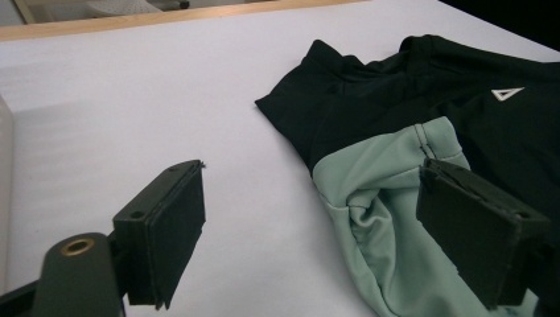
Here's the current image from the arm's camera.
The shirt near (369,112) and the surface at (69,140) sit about 21.7 cm from each other.
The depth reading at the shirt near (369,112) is 21.8 cm.
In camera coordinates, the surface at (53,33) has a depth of 34.3 cm.
